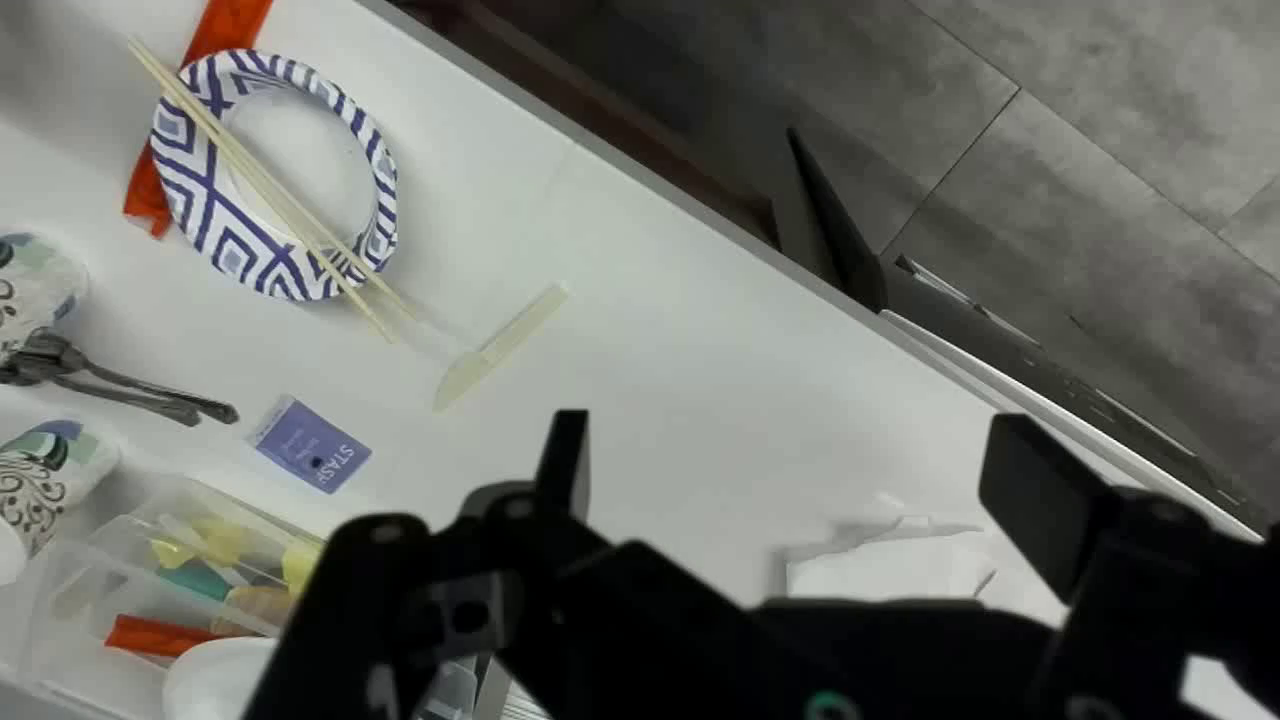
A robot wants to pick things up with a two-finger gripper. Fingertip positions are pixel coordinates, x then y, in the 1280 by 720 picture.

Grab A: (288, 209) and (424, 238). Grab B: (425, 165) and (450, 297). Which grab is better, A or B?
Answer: A

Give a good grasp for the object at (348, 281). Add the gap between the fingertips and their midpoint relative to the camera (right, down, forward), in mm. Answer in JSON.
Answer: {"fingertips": [[309, 168], [342, 299]], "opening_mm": 89, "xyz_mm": [-206, -82, 477]}

